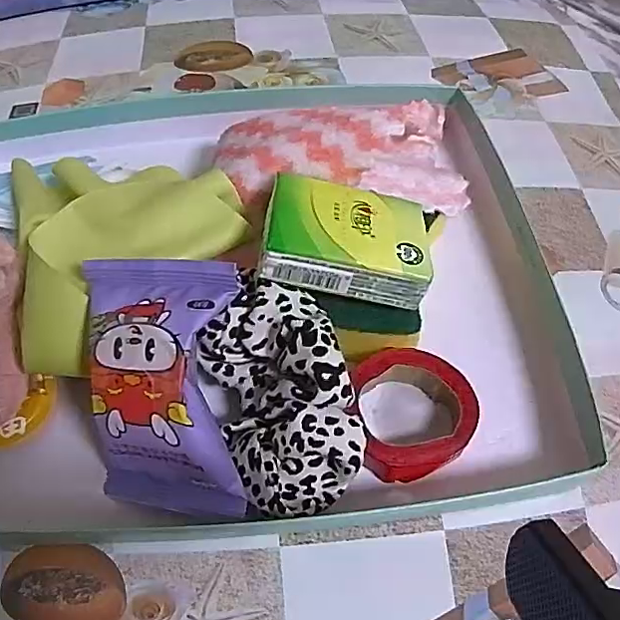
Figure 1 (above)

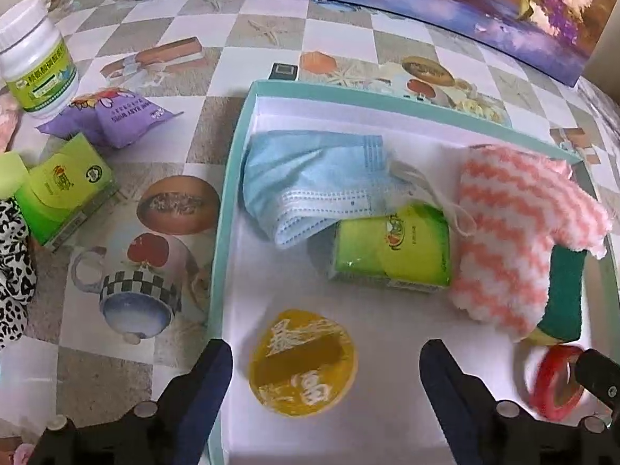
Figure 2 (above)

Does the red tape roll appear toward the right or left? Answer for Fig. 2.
Right.
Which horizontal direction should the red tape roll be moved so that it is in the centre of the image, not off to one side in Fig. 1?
Left.
